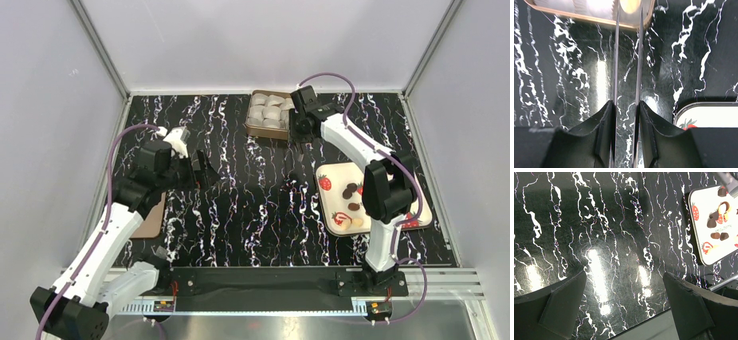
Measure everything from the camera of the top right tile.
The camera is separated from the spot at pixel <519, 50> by 0.277 metres.
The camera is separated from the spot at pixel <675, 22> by 0.220 metres.
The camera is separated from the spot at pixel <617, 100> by 0.273 metres.
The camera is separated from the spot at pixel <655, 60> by 0.241 metres.
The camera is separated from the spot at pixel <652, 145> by 0.062 metres.
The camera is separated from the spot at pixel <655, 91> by 0.256 metres.
